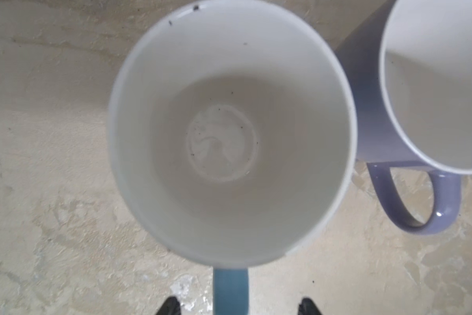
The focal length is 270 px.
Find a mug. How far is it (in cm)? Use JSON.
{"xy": [231, 128], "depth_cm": 18.9}
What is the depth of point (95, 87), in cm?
17.9
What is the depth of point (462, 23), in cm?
13.9
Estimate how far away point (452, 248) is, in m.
0.216
